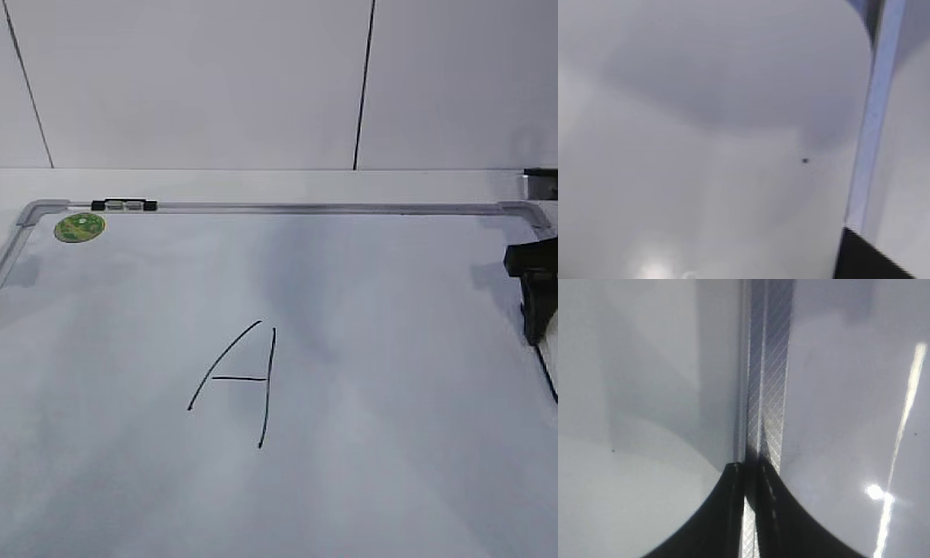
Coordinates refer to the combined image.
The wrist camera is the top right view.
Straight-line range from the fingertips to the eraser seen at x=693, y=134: 3.7 cm.
